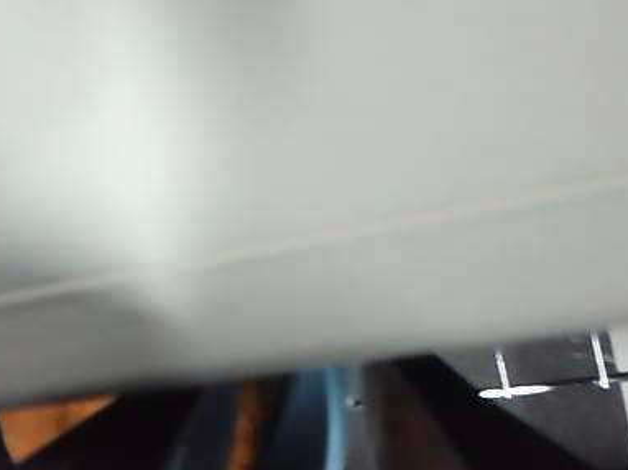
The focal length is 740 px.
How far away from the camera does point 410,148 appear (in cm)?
6.4

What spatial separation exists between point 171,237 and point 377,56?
2.6cm

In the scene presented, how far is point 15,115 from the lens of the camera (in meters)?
0.075

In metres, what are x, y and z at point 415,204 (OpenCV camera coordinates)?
(0.009, -0.003, 0.064)

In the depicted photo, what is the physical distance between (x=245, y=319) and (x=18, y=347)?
26mm

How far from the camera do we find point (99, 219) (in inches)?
2.91

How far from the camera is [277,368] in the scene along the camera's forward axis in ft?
0.234

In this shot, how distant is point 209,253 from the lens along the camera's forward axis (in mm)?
71

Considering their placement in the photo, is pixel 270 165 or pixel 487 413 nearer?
pixel 270 165

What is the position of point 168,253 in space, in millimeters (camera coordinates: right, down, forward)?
(-14, 2, 72)

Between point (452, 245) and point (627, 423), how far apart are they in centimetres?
22.1

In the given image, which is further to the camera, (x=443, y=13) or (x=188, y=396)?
(x=188, y=396)

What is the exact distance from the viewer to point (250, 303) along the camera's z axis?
0.070 meters

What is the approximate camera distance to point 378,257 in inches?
2.60

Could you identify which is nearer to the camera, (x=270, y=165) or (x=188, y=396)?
(x=270, y=165)

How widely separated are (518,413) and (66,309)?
22.0 cm

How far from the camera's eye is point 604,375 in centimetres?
25.5

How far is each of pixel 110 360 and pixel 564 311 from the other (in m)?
0.044

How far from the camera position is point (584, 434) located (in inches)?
10.23

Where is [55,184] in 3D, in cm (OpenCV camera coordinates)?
(-2.6, -0.5, 7.5)
